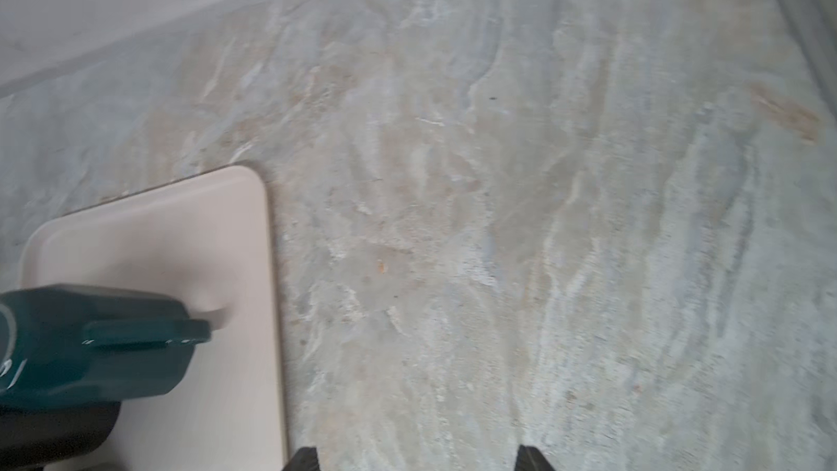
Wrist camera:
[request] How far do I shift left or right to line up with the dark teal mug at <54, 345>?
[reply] Left 22.6 centimetres
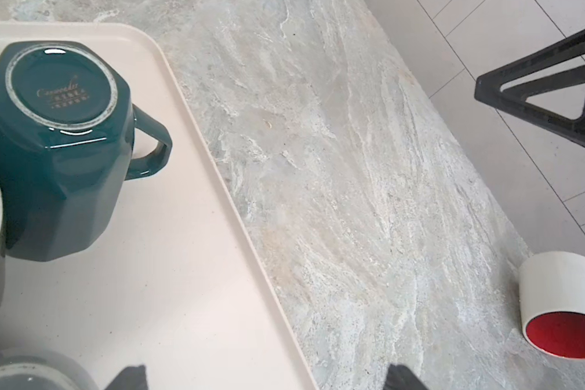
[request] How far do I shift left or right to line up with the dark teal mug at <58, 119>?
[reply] Left 9.1 centimetres
